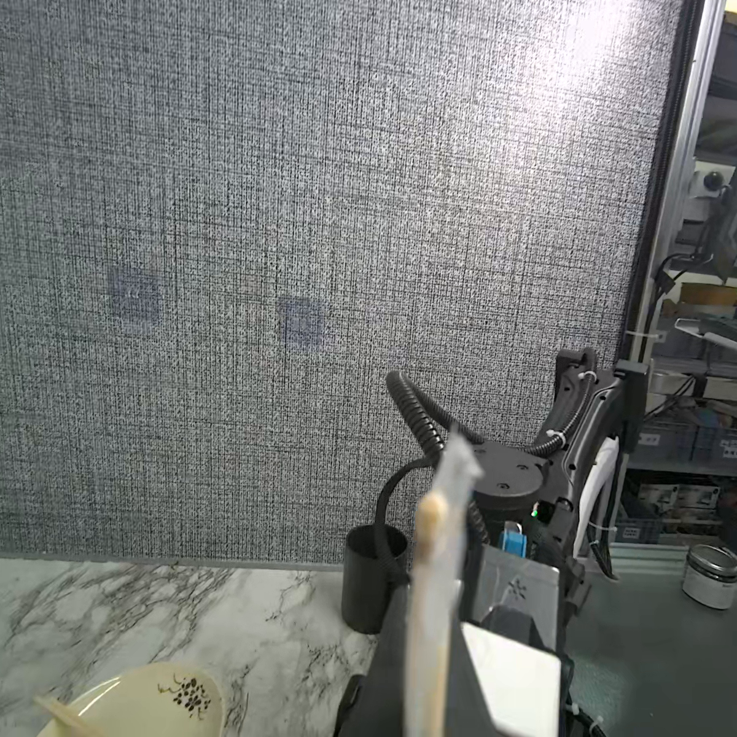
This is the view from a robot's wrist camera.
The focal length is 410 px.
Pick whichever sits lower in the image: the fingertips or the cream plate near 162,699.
The cream plate near 162,699.
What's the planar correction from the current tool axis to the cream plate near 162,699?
Left 22.9 centimeters and down 33.0 centimeters.
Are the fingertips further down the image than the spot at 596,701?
No.
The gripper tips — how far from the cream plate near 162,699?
42.8 centimeters.
